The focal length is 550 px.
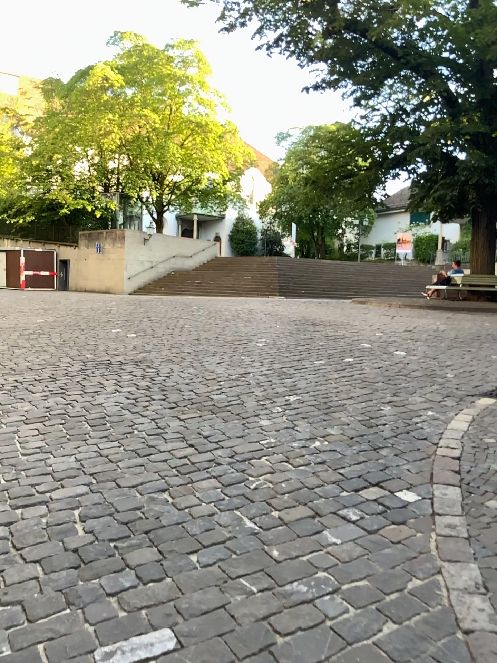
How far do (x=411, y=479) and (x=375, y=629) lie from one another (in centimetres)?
140

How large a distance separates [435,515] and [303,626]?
3.82ft

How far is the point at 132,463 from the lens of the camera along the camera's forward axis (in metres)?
3.40

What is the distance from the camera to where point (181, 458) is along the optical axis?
3.51 metres

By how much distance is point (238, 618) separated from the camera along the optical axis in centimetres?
201

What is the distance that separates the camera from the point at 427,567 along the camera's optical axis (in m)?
2.39

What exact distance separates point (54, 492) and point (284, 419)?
6.35 ft

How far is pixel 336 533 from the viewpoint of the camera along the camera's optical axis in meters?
2.65

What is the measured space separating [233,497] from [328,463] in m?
0.78

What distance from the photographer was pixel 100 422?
416cm

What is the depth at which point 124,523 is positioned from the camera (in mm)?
2670

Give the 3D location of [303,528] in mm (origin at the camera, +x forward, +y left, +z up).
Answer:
(2695, -272, -1001)

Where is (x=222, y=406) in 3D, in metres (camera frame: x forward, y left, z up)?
(4.64, 0.21, -0.70)

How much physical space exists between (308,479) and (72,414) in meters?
2.03

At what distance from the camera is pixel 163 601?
2098 mm

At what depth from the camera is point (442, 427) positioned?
4.21 m

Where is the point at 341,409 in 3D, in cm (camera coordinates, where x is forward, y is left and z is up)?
(466, -80, -72)

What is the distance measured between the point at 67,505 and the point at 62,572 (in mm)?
598
